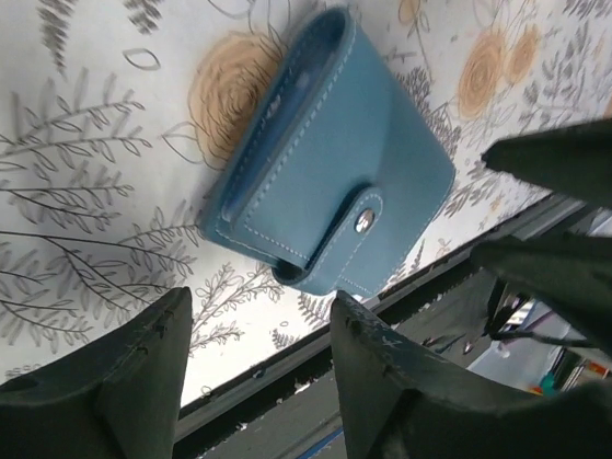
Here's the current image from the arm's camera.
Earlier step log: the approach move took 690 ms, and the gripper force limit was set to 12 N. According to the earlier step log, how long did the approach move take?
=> The approach move took 690 ms.
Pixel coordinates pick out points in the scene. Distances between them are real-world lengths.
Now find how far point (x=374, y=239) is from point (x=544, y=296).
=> 61 millimeters
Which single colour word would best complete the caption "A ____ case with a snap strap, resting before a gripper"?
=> Blue
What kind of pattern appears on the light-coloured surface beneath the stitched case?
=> Flowers and leafy sprigs
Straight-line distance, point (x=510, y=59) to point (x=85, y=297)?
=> 236 millimeters
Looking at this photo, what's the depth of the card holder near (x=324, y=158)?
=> 145 millimeters
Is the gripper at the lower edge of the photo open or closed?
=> It is open.
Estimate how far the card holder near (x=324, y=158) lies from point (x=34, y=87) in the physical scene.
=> 81 millimeters
